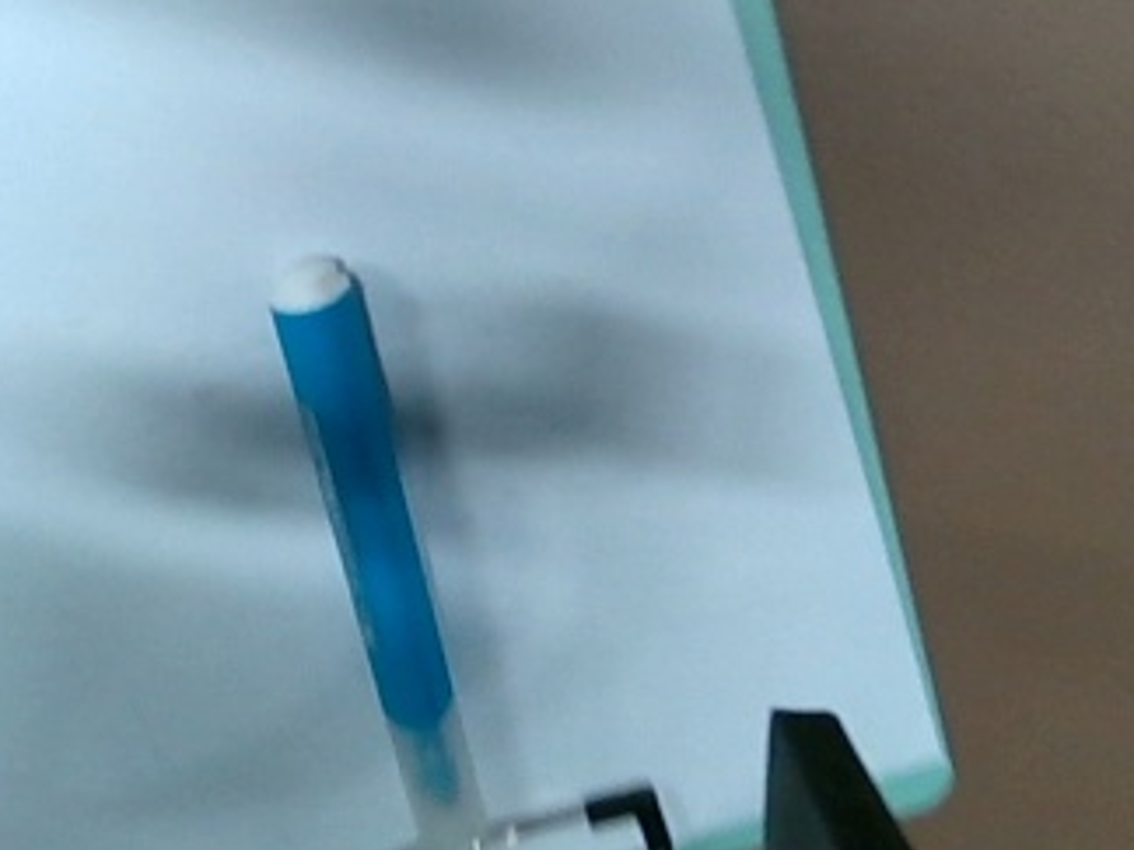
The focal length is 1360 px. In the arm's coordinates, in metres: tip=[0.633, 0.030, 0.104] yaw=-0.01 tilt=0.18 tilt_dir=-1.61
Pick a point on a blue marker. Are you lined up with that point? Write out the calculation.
Blue marker: pixel (327, 334)
Going straight down, the gripper lands at: (412, 394)
Gap right in the image ≈ -0.014 m
Gap up in the image ≈ 0.018 m
Image right, in the arm's axes = (cos(yaw), sin(yaw)) = (cos(-0.01), sin(-0.01)) = (1.000, -0.010)
Image up, in the arm's axes = (-sin(yaw), cos(yaw)) = (0.010, 1.000)
Move = gap right × image right + gap up × image up = -0.014 × (1.000, -0.010) + 0.018 × (0.010, 1.000) = (-0.014, 0.018) m
New position = tip + move = (0.633, 0.030) + (-0.014, 0.018) = (0.619, 0.048) m
Length of the move = √((-0.014)² + 0.018²) = 0.023 m
Lined up (within 0.02 m)? 0.023 ≥ 0.02, so no
